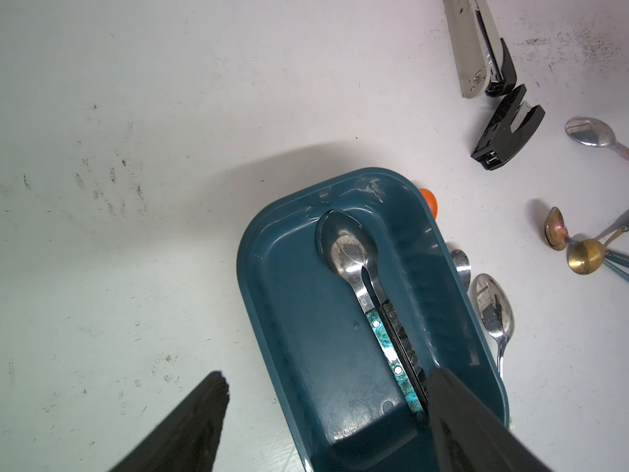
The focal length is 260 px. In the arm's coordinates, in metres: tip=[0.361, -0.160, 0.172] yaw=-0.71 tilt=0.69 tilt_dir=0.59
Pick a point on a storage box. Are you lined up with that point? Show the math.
Storage box: at (304, 327)
Where the gripper would land if it went straight down: (294, 324)
Gap right in the image: about 0.010 m
Gap up in the image: about -0.003 m
Image right, in the arm's axes = (cos(yaw), sin(yaw)) = (cos(-0.71), sin(-0.71)) = (0.758, -0.652)
Image up, in the arm's axes = (-sin(yaw), cos(yaw)) = (0.652, 0.758)
Move = gap right * image right + gap up * image up = 0.010 * (0.758, -0.652) + (-0.003) * (0.652, 0.758) = (0.006, -0.009) m
Target = tip + move = (0.361, -0.160) + (0.006, -0.009) = (0.367, -0.169) m
Length of the move = sqrt(0.006^2 + (-0.009)^2) = 0.011 m
Lined up (within 0.02 m)? 0.011 < 0.02, so yes
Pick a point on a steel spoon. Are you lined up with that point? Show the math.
Steel spoon: at (346, 248)
Where the gripper would land if it went straight down: (294, 324)
Gap right in the image: about 0.046 m
Gap up in the image: about 0.066 m
Image right, in the arm's axes = (cos(yaw), sin(yaw)) = (cos(-0.71), sin(-0.71)) = (0.758, -0.652)
Image up, in the arm's axes = (-sin(yaw), cos(yaw)) = (0.652, 0.758)
Move = gap right * image right + gap up * image up = 0.046 * (0.758, -0.652) + 0.066 * (0.652, 0.758) = (0.078, 0.020) m
Target = tip + move = (0.361, -0.160) + (0.078, 0.020) = (0.439, -0.140) m
Length of the move = sqrt(0.078^2 + 0.020^2) = 0.081 m
Lined up (within 0.02 m)? 0.081 >= 0.02, so no
